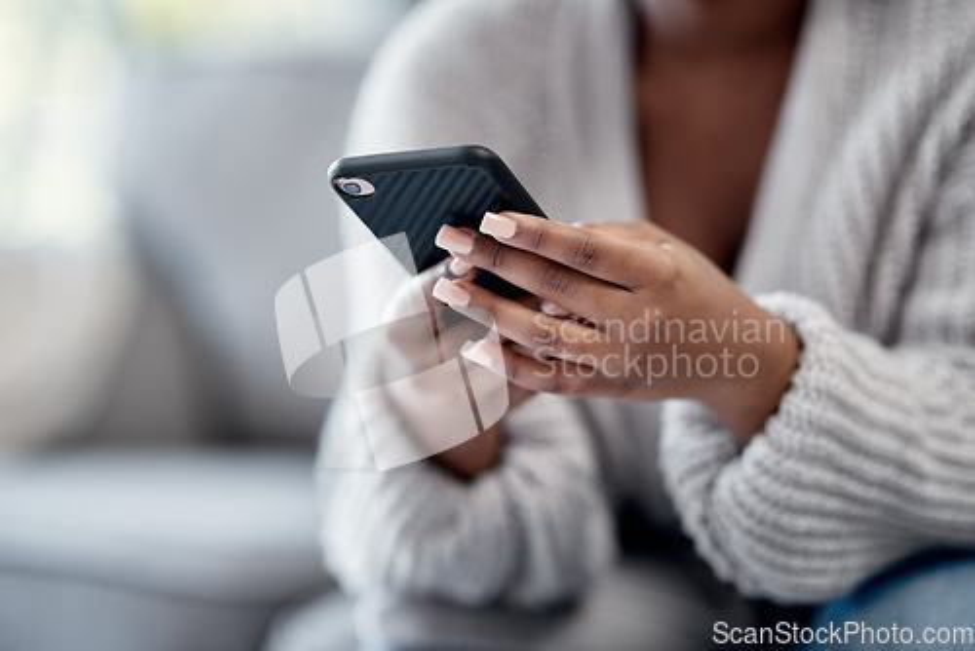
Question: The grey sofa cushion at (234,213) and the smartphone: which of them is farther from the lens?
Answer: the grey sofa cushion

